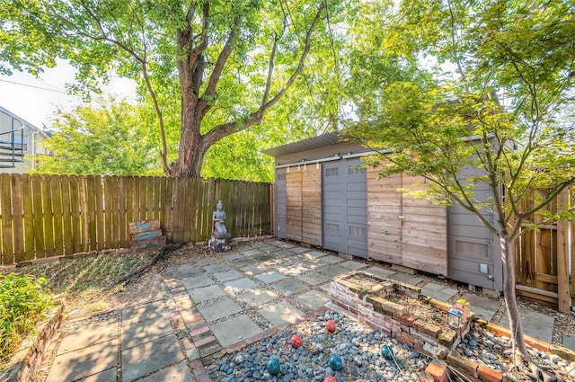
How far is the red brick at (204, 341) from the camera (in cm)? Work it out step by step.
Opposite edges: (194, 345), (214, 337)
Real size ~ 20.7 cm
Size in pixels = sqrt((214 - 194)**2 + (345 - 337)**2) = 22 px
Focal length ~ 220 px
Depth = focal length * real size / size in pixels = 220 * 20.7 / 22 = 207.0 cm
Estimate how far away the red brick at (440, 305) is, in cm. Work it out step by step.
Opposite edges: (429, 300), (449, 308)
Real size ~ 21.0 cm
Size in pixels = sqrt((449 - 429)**2 + (308 - 300)**2) = 22 px
Depth = focal length * real size / size in pixels = 220 * 21.0 / 22 = 210.0 cm
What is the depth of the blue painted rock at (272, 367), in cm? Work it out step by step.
Opposite edges: (273, 357), (273, 375)
Real size ~ 13.7 cm
Size in pixels = 375 - 357 = 18 px
Depth = focal length * real size / size in pixels = 220 * 13.7 / 18 = 167.4 cm
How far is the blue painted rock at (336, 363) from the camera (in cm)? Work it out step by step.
Opposite edges: (336, 353), (336, 371)
Real size ~ 13.4 cm
Size in pixels = 371 - 353 = 18 px
Depth = focal length * real size / size in pixels = 220 * 13.4 / 18 = 163.8 cm
